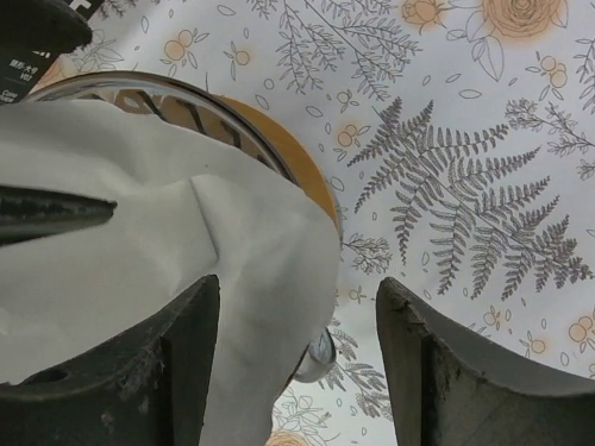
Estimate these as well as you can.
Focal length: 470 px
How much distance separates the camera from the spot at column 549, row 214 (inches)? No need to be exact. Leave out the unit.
11
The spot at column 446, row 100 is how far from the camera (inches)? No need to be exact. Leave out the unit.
11
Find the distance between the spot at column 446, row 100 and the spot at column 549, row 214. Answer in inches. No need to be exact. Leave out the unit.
4
